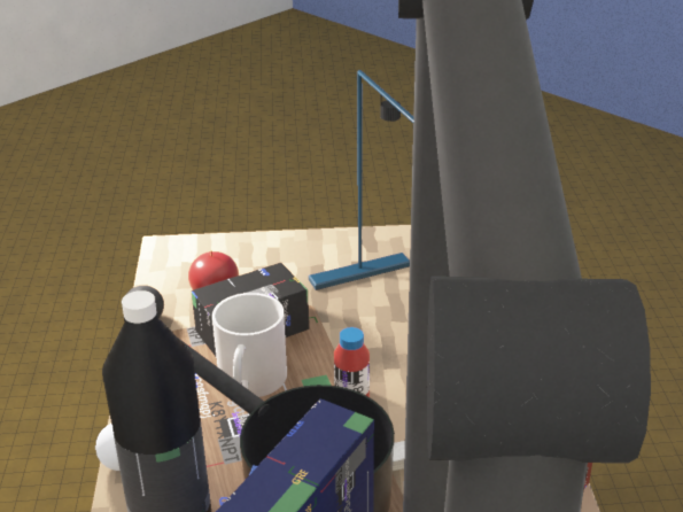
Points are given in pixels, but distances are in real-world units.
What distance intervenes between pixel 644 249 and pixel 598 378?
8.161 feet

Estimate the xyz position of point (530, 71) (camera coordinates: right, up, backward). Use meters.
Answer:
(0.093, 0.091, -0.483)

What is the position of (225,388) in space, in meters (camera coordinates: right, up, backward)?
(-0.134, -0.153, -1.158)

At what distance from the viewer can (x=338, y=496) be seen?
0.835 metres

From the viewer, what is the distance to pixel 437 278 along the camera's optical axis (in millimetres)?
386

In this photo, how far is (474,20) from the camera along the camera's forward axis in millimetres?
498

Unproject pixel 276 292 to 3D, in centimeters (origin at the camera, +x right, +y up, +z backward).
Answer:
(-8.9, -5.0, -136.9)

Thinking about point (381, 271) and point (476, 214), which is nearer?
point (476, 214)

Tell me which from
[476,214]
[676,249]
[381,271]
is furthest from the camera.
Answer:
[676,249]

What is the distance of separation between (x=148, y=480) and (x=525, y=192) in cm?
70.2

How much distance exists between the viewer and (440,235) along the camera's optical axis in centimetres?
65.0

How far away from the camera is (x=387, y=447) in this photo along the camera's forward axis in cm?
113.2

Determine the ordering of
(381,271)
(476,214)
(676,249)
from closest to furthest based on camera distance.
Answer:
1. (476,214)
2. (381,271)
3. (676,249)

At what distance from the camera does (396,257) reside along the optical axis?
1547 mm

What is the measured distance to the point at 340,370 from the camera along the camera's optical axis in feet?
4.085

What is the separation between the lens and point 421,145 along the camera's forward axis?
0.631m

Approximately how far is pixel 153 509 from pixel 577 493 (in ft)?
2.392

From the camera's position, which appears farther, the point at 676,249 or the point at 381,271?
the point at 676,249

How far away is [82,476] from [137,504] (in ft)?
3.501

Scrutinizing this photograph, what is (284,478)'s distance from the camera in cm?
80.0

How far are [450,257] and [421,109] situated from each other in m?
0.219

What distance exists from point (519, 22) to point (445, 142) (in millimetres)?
95
